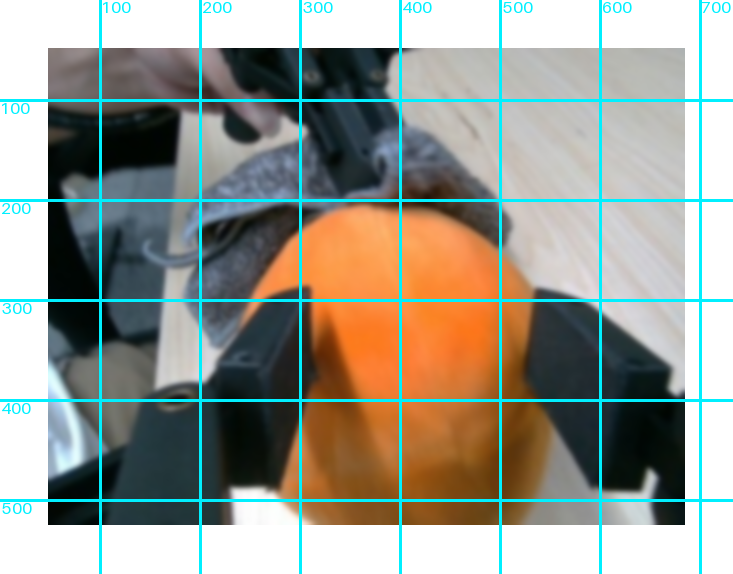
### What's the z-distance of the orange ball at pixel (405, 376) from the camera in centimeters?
9.4 centimeters

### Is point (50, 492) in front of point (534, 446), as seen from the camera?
yes

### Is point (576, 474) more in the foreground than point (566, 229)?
yes

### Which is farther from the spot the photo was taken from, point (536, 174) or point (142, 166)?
point (142, 166)

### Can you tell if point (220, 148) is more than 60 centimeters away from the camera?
no

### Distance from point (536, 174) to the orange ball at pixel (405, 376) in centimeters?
28.6 centimeters

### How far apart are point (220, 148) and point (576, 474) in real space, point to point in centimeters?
38.4 centimeters

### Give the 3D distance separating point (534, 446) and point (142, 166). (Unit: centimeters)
154.5 centimeters

